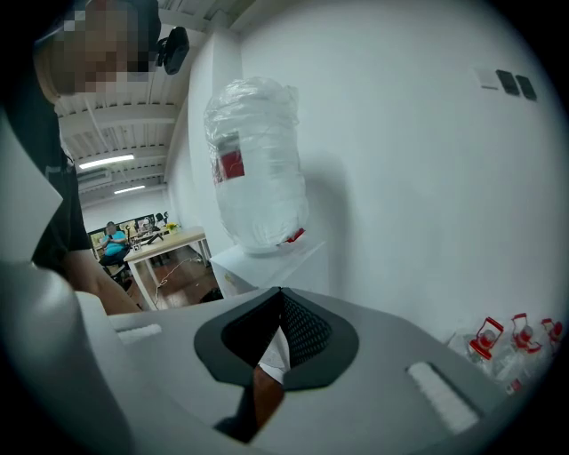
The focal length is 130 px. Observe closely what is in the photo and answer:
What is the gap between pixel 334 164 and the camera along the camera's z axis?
465mm

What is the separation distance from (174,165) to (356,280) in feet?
12.30

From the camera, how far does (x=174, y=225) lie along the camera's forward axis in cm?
156.3

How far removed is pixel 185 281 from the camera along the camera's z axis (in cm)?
176.4

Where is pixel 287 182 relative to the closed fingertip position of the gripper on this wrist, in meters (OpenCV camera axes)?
(0.013, -0.146, 0.184)

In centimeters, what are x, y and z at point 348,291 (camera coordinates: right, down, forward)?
(29.9, 31.2, 55.6)

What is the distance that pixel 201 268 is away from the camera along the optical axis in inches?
81.03

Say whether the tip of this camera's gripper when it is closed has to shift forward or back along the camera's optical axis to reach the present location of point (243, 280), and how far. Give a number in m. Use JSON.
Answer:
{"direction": "forward", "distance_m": 0.176}

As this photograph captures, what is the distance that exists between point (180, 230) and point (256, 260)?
1929 mm

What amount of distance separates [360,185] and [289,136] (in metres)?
0.30

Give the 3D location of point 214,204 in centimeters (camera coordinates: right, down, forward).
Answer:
(-42.1, -11.8, 75.2)

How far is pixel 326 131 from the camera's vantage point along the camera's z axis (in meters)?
0.44

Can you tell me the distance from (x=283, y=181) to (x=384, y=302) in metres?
0.63

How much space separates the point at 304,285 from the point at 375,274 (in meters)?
0.34

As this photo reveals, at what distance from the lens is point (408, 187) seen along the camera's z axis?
328 millimetres

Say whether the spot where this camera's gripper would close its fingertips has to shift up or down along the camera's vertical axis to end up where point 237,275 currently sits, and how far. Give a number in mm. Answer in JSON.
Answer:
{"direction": "down", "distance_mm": 69}

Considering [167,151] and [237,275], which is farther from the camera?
[167,151]

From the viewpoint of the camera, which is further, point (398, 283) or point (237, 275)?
point (398, 283)

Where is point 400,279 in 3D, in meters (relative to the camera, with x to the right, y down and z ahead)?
(0.442, 0.211, 0.398)

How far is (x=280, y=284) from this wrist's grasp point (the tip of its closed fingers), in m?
0.16

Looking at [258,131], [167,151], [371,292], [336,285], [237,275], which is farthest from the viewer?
[167,151]

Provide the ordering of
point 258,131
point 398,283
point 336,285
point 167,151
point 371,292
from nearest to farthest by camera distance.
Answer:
point 258,131 < point 398,283 < point 371,292 < point 336,285 < point 167,151

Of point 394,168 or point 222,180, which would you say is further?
point 394,168

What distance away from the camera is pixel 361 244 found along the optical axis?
47.6 centimetres

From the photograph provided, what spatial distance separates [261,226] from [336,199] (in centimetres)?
33.3

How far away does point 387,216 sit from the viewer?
15.65 inches

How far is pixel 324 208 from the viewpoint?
0.54 metres
